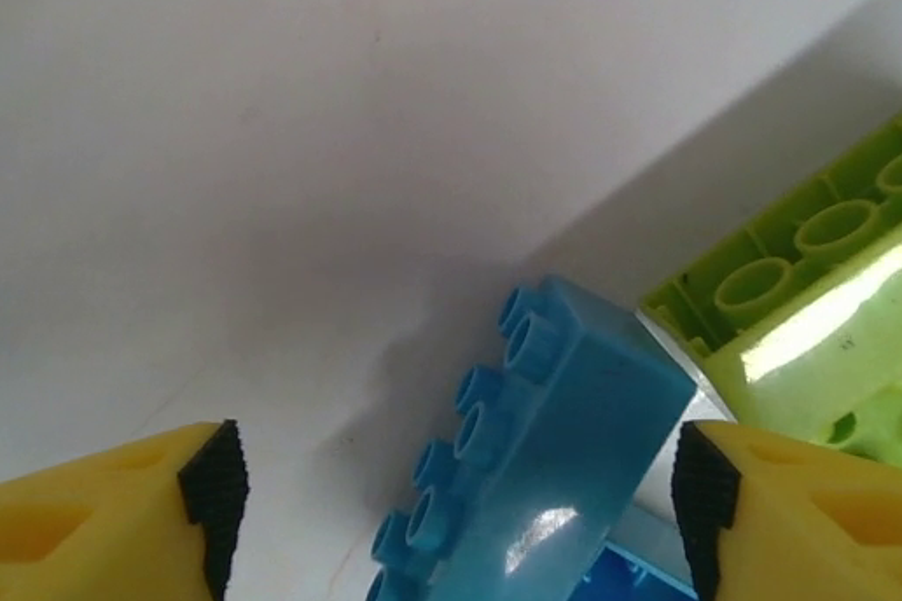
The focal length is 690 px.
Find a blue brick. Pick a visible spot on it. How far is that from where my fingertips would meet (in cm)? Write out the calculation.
Where the fingertips would meet: pixel (456, 455), depth ≈ 9.4 cm
Blue brick: pixel (558, 463), depth ≈ 9.7 cm
Ahead = object depth - fingertip depth = 9.7 - 9.4 = 0.3 cm
Right of the fingertips ≈ 1.5 cm
Down from the fingertips ≈ 0.3 cm
Total distance = √(ahead² + right² + down²) = √(0.3² + 1.5² + 0.3²) = 1.6 cm
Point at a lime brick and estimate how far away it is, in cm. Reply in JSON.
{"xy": [838, 289], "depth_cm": 9.4}
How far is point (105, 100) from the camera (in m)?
0.120
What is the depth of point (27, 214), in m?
0.123
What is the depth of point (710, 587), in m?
0.083
